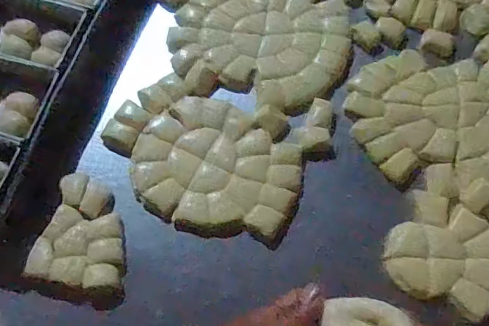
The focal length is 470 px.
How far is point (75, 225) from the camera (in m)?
0.532
